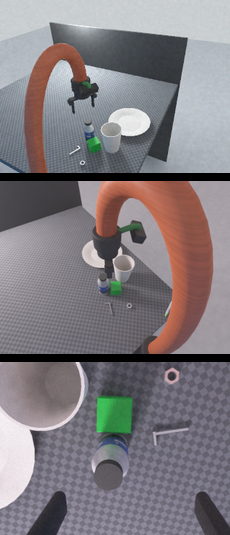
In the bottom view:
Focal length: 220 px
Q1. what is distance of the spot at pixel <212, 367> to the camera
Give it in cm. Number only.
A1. 30.3

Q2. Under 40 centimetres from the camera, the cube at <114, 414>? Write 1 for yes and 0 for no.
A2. 1

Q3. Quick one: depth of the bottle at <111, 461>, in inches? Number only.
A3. 8.9

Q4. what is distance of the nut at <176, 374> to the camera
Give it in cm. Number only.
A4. 30.0

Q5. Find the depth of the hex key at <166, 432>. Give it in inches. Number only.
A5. 12.8

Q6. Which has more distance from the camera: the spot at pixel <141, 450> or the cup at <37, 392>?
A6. spot at pixel <141, 450>

